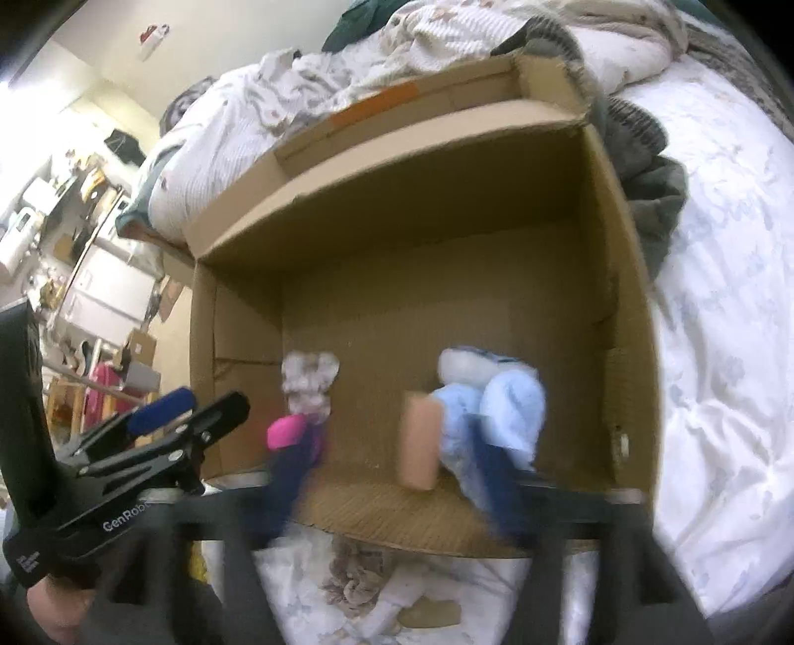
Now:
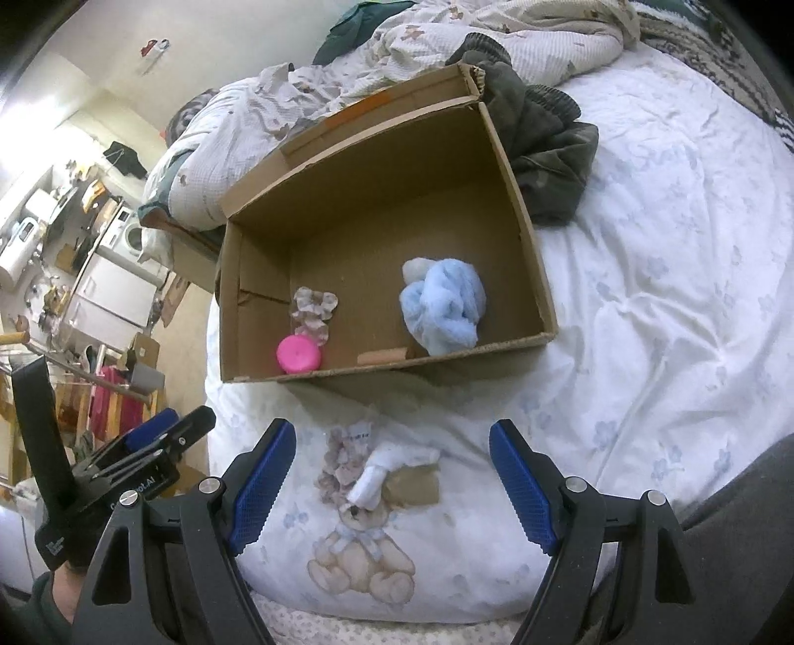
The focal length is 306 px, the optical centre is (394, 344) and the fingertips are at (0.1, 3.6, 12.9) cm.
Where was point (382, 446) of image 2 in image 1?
[399, 580]
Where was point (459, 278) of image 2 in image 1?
[525, 405]
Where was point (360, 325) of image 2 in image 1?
[371, 406]
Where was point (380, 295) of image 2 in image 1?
[398, 369]
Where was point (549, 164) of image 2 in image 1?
[642, 221]
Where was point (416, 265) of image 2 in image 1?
[461, 363]
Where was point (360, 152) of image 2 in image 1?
[385, 177]
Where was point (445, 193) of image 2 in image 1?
[497, 238]
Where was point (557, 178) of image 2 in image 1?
[647, 240]
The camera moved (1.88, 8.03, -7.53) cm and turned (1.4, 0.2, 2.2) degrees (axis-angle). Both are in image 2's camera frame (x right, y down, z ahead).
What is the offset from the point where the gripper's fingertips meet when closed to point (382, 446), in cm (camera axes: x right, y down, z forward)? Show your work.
Match in image 1: (399, 580)
Lens distortion: too large to triangulate
Estimated depth ≈ 23.4 cm
Right of the camera ≈ -1.0 cm
Down from the camera ≈ 8.2 cm
From the fingertips = (right, down, depth) − fingertips = (-1.0, 8.2, 23.4) − (0.1, 3.6, 12.9) = (-1.1, 4.6, 10.5) cm
Between the fingers? no
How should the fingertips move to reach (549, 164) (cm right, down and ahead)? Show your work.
Match in image 1: (642, 221)
Lens distortion: too large to triangulate
Estimated depth ≈ 22.3 cm
Right of the camera ≈ 14.5 cm
Down from the camera ≈ -16.8 cm
From the fingertips = (right, down, depth) − fingertips = (14.5, -16.8, 22.3) − (0.1, 3.6, 12.9) = (14.4, -20.4, 9.4) cm
Between the fingers? no
